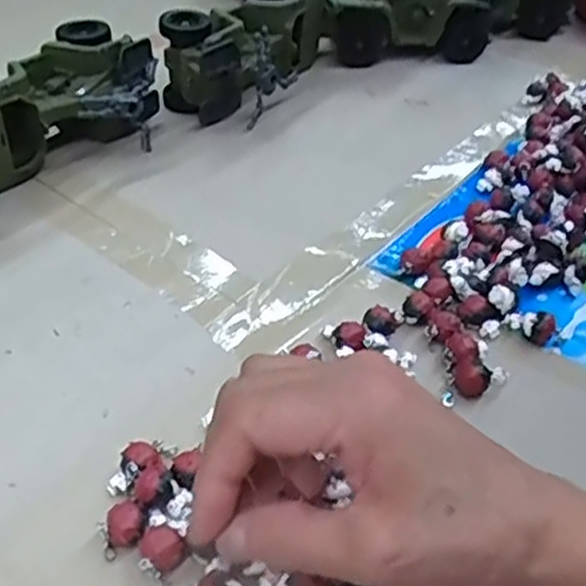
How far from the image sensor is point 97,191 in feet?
1.88

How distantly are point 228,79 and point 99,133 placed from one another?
120 millimetres

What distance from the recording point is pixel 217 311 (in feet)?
1.57

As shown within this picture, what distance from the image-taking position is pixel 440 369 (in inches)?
17.23

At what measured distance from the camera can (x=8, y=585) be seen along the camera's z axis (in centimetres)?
33.0

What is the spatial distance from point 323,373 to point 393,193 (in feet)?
1.23

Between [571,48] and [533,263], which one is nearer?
[533,263]

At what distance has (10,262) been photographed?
1.665 ft

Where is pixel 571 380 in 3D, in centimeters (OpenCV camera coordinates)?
(16.3, 5.1, 44.4)

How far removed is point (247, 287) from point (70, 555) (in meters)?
0.21

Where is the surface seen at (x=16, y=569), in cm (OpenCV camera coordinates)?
(-12.5, 12.5, 33.7)

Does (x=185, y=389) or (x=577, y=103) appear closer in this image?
(x=185, y=389)

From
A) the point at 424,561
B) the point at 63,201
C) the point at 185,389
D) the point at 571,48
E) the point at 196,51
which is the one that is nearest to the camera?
the point at 424,561

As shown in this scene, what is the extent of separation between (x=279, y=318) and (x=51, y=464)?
0.17m

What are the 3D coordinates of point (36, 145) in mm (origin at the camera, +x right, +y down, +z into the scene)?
(-196, -113, 574)

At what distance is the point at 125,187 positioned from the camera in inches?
22.86

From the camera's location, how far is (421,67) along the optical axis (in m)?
0.77

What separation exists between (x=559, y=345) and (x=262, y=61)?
13.72 inches

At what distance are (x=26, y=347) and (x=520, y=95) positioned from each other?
1.728 ft

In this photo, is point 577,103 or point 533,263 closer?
point 533,263

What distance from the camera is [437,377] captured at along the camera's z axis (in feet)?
1.42

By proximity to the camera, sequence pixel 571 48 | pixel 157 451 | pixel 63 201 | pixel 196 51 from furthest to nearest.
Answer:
pixel 571 48, pixel 196 51, pixel 63 201, pixel 157 451

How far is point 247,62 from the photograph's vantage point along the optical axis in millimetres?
652
